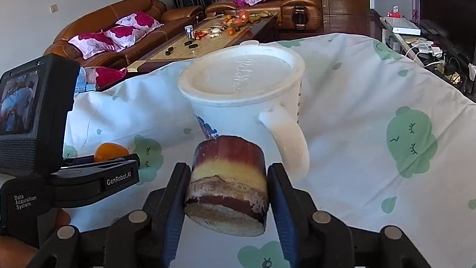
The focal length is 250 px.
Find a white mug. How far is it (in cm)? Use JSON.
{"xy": [243, 91], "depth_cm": 16.9}
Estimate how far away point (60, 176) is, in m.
0.117
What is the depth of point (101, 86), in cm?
140.2
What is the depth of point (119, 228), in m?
0.067
